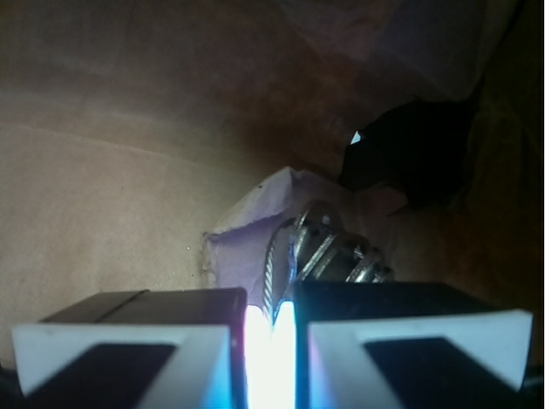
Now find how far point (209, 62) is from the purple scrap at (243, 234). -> Straight line: 5.5 centimeters.
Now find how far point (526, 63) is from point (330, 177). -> Straight line: 6.3 centimeters.
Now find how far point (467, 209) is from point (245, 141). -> Straight line: 6.9 centimeters.
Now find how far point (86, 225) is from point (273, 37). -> Straight line: 7.1 centimeters.
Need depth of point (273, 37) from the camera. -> About 7.7 centimeters.
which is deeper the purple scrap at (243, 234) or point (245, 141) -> Point (245, 141).
